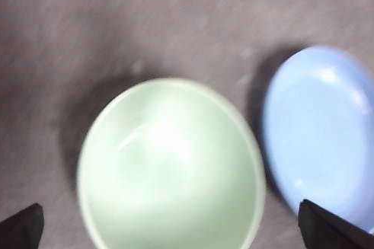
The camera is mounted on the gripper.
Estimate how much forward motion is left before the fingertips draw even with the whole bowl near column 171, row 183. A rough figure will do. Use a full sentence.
Projected onto the approach axis, the distance from the fingertips to the whole bowl near column 171, row 183 comes to 14 centimeters.
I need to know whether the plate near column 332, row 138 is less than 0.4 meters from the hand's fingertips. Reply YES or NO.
YES
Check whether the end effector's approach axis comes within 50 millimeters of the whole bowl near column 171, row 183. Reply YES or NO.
NO
